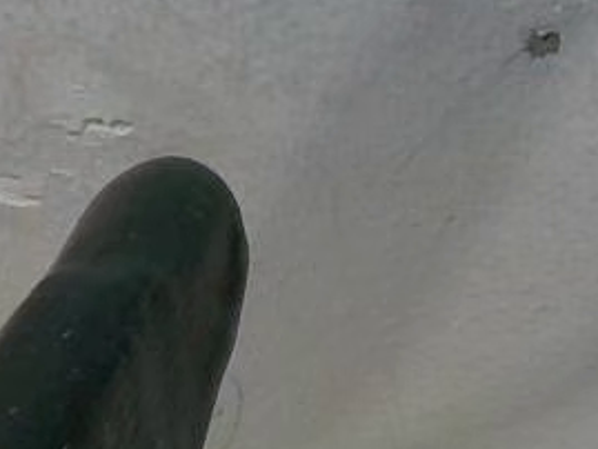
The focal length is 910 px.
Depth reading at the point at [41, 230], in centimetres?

25.5 cm

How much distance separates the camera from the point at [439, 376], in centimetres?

26.6 cm

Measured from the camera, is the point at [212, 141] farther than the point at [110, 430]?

yep

